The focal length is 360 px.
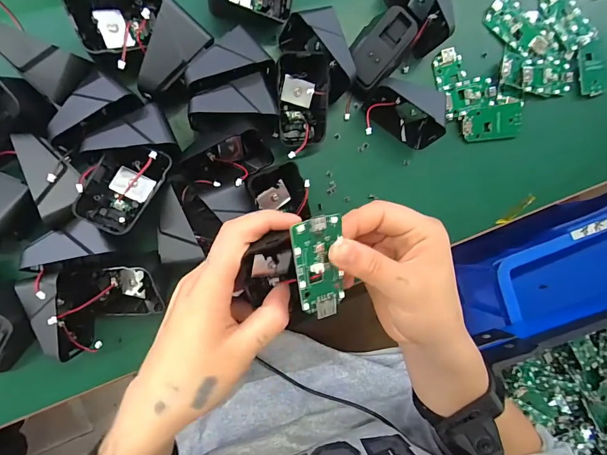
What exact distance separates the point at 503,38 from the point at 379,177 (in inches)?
7.14

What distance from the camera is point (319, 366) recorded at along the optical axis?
38.3 centimetres

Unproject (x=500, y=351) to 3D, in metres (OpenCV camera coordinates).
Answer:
(0.229, 0.146, 0.414)

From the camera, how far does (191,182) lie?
0.960ft

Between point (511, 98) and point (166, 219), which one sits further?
point (511, 98)

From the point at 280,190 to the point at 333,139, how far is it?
74 mm

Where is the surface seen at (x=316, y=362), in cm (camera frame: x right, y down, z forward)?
(1.3, 14.9, 38.5)

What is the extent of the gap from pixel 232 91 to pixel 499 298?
45.4 cm

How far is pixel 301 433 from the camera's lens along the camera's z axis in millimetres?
317

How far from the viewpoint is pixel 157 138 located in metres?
0.26

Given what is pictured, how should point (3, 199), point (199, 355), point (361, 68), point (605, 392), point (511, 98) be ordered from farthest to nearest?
point (605, 392), point (511, 98), point (361, 68), point (3, 199), point (199, 355)

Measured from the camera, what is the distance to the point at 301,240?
0.20 metres

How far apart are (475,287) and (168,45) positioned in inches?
21.80

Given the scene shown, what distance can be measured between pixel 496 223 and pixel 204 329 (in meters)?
0.30

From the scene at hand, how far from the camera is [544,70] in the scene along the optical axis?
364 millimetres

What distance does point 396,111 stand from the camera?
0.33m

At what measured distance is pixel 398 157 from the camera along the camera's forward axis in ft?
1.13

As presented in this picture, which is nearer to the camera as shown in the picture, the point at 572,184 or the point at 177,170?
the point at 177,170

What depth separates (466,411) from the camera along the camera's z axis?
269mm

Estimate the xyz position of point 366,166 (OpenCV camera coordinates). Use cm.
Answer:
(5.8, -5.6, 33.9)

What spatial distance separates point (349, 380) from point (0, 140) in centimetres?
37.0

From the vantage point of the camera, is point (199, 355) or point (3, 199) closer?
point (199, 355)

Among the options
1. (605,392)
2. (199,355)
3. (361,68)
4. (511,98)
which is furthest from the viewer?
(605,392)
